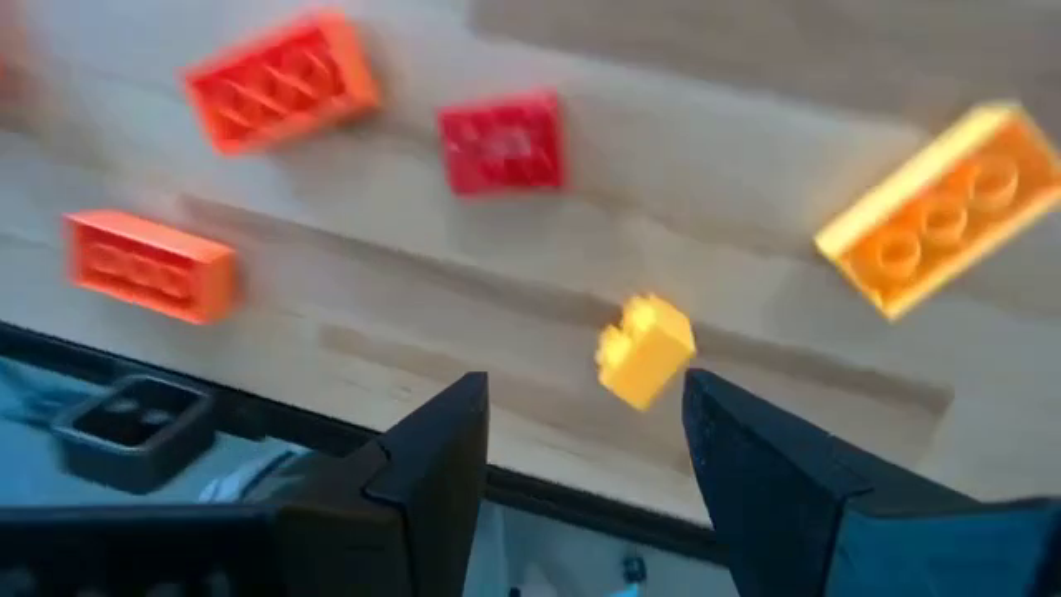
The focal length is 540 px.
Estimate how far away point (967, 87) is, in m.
0.18
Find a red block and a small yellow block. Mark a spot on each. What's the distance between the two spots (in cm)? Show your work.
Red block: at (503, 141), depth ≈ 19.3 cm
Small yellow block: at (644, 347), depth ≈ 19.2 cm
Offset in the image plane ≈ 8.9 cm
Depth offset = 19.3 - 19.2 = 0.1 cm
Total distance = √(offset in the image plane² + depth offset²) = √(8.9² + 0.1²) = 8.9 cm
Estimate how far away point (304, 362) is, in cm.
25.6
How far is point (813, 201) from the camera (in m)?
0.20
